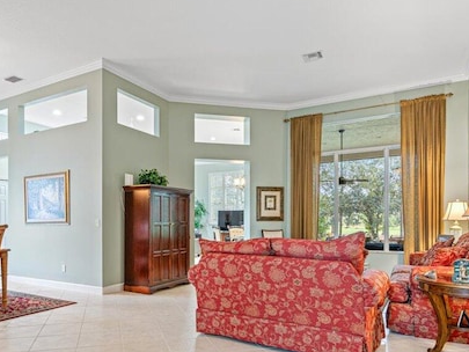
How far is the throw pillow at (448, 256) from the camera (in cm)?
382.8
